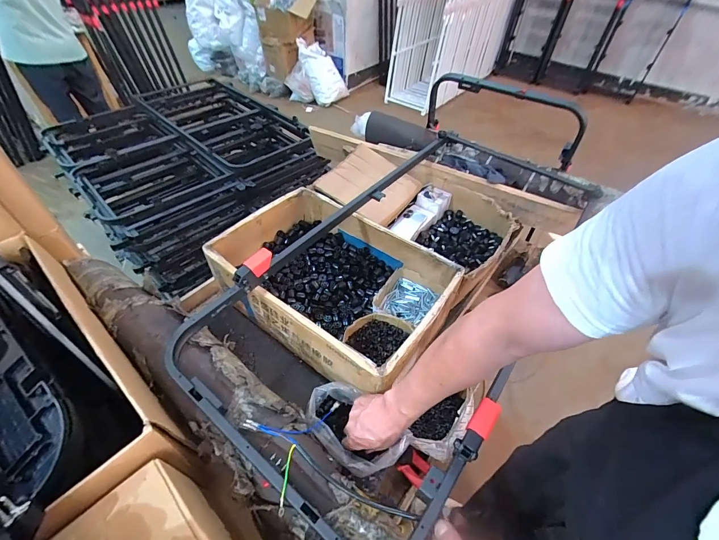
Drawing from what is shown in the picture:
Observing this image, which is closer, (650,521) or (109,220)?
(650,521)

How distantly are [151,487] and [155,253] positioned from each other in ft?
3.89

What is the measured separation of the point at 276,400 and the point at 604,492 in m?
0.45

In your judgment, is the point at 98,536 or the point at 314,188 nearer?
the point at 98,536

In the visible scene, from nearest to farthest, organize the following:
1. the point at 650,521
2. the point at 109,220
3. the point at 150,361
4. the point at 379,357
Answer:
the point at 650,521, the point at 150,361, the point at 379,357, the point at 109,220

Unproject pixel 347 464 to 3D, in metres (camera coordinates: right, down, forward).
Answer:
(-0.020, 0.332, 0.578)

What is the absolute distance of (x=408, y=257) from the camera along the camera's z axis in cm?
85.6

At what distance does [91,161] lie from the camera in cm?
153.5

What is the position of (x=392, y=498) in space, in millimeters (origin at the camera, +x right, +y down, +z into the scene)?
(63, 436, 645)

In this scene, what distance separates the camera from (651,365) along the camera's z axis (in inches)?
10.81

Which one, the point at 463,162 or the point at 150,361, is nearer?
the point at 150,361

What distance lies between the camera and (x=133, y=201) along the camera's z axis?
174.3 centimetres

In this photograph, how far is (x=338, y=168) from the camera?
1108 millimetres

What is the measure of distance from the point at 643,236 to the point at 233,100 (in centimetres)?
255.0

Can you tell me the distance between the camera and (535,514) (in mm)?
518

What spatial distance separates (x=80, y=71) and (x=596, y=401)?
3156 millimetres

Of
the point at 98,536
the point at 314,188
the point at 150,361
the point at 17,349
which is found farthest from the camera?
the point at 314,188

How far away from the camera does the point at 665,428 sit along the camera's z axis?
0.27 m

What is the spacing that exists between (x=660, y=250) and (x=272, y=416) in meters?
0.52

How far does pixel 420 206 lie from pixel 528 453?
714 mm

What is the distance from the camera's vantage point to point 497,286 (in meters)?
1.01

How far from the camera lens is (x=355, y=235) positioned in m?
0.95

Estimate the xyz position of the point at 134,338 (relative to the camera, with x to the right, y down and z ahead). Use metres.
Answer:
(-0.404, 0.123, 0.608)
